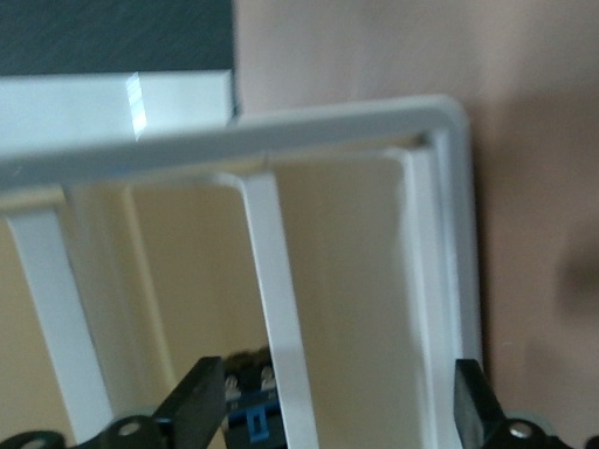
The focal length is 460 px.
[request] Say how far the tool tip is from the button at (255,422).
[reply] 0.06m, roughly.
